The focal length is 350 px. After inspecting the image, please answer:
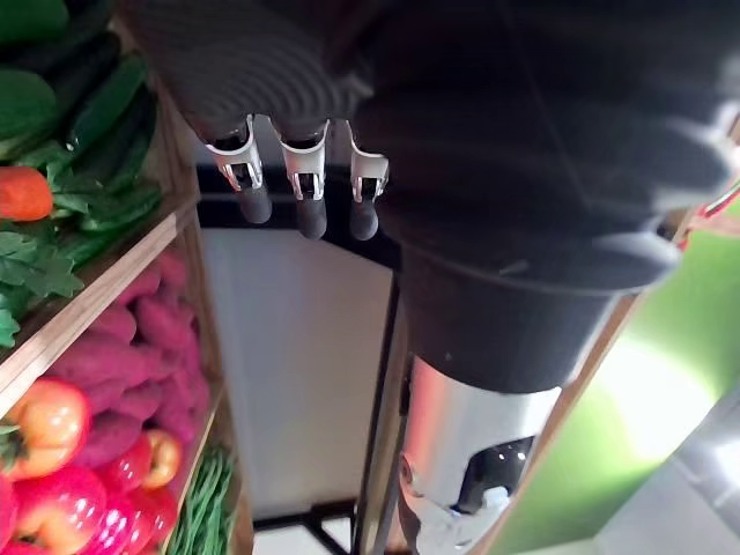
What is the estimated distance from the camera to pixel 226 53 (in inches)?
2.51

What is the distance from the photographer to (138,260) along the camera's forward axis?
33.7 centimetres

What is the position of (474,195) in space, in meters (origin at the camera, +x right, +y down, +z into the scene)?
(0.017, -0.016, 0.061)

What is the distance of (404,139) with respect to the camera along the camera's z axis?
0.061 meters

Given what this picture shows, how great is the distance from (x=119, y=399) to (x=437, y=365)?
1.193 feet

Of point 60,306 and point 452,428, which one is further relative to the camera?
point 60,306

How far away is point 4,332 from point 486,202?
11.08 inches

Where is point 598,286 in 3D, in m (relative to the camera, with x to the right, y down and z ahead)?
(0.040, -0.001, 0.063)

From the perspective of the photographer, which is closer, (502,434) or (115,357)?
(502,434)

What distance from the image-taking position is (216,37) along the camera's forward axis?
0.197ft

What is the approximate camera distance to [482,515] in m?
0.118

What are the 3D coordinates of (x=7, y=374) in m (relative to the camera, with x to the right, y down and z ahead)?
(-0.214, 0.049, 0.199)

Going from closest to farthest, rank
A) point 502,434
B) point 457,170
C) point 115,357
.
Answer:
1. point 457,170
2. point 502,434
3. point 115,357

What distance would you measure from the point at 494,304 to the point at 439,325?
1.4 cm

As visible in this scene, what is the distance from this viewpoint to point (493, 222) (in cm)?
6.1

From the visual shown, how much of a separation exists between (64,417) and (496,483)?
286 mm

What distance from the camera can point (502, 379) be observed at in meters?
0.082

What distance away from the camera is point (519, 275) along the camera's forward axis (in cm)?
6.4

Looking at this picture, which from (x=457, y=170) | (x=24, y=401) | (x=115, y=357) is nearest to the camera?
(x=457, y=170)

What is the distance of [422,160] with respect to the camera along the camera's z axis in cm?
6.1

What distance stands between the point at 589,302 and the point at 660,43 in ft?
0.143
